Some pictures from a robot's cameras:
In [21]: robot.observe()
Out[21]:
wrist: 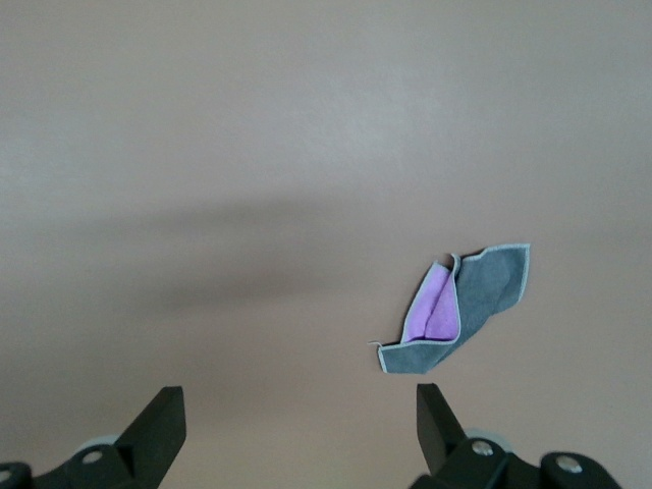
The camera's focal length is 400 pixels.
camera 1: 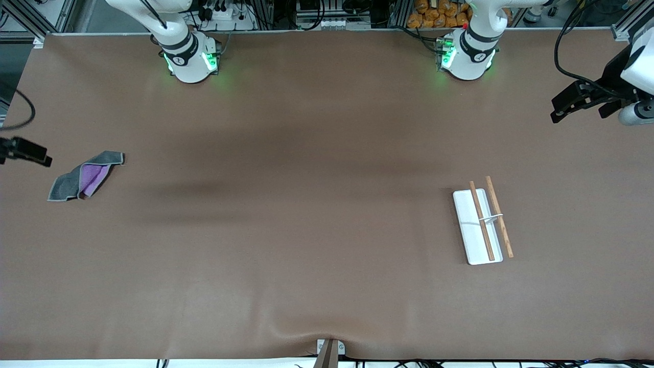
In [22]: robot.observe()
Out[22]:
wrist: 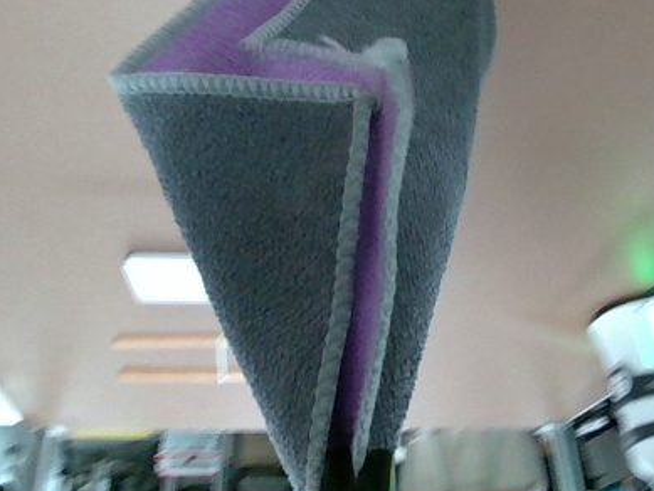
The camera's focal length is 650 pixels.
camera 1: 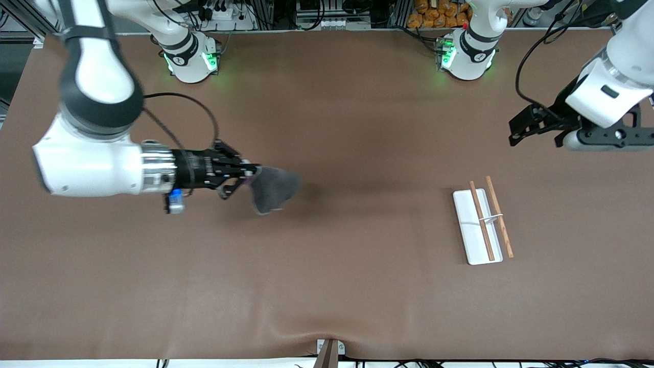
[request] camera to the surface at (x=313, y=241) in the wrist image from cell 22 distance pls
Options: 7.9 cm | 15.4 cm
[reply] 15.4 cm
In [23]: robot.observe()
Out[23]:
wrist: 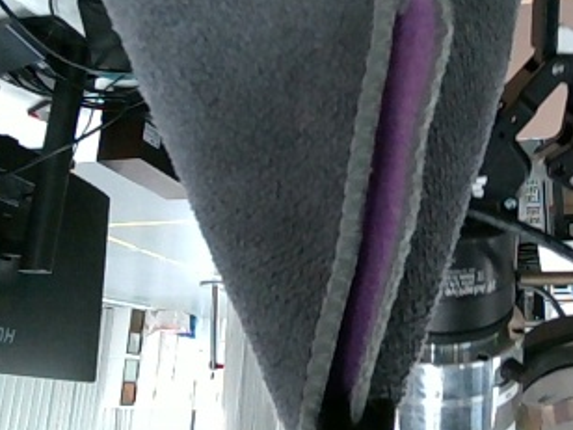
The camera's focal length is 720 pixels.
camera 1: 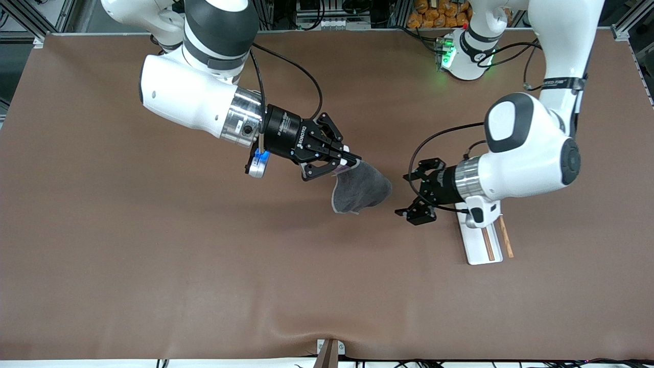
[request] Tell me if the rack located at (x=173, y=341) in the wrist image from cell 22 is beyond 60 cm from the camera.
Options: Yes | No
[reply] Yes
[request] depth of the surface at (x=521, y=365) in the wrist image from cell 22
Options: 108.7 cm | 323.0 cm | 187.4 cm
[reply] 108.7 cm
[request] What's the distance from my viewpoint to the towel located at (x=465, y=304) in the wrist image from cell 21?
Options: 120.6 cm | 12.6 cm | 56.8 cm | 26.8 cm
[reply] 56.8 cm
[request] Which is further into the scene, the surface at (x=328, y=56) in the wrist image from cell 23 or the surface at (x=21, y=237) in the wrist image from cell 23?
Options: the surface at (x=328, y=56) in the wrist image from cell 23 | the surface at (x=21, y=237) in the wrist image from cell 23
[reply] the surface at (x=21, y=237) in the wrist image from cell 23
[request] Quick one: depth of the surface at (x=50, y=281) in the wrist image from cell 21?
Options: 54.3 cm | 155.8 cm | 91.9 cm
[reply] 54.3 cm
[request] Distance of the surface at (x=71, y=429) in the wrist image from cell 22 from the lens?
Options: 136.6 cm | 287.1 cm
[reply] 136.6 cm
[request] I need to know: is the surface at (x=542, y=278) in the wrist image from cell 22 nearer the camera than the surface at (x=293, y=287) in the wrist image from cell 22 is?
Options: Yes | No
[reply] No
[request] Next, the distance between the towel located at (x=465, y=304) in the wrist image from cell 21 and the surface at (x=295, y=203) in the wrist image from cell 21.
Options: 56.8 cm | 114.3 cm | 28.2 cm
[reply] 28.2 cm
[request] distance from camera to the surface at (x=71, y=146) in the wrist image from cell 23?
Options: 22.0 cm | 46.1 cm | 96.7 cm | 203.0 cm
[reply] 96.7 cm
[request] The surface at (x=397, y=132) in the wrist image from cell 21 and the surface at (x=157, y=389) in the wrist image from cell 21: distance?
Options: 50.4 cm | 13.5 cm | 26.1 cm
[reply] 50.4 cm
